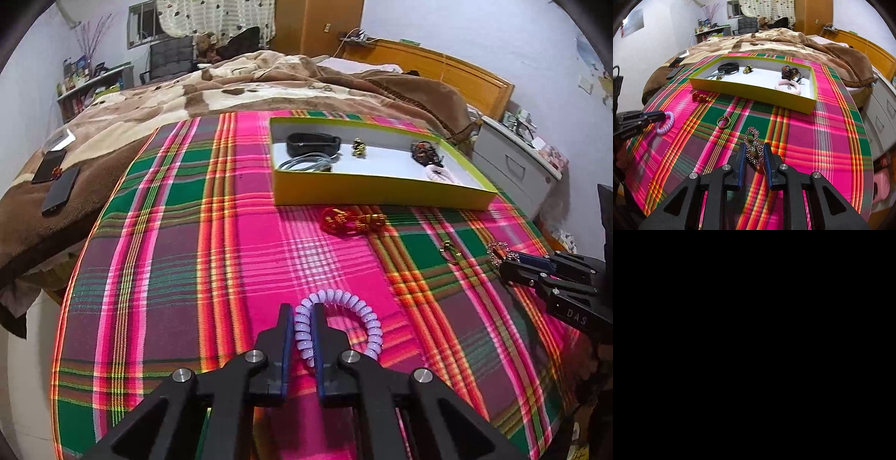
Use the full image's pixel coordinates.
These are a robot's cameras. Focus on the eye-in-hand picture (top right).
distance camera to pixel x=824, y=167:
4.4 inches
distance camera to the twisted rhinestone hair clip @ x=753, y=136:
5.5 inches
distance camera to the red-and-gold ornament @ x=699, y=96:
7.9 inches
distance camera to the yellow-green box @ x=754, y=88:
6.9 inches
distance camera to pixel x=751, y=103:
7.6 inches
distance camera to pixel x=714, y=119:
6.8 inches
